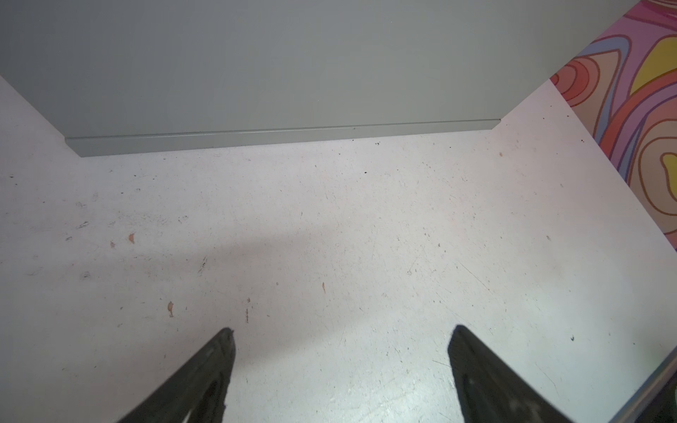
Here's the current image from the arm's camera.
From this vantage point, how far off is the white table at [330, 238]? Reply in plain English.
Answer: 244 millimetres, roughly.
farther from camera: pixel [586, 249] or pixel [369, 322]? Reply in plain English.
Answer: I'd go with pixel [586, 249].
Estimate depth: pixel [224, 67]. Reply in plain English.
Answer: Maybe 176 millimetres.
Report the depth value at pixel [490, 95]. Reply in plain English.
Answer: I'd estimate 318 millimetres.
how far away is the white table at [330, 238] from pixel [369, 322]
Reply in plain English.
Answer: Around 83 millimetres.
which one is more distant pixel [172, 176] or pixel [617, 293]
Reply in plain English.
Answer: Pixel [617, 293] is more distant.
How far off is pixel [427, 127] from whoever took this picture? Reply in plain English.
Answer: I'd say 339 millimetres.
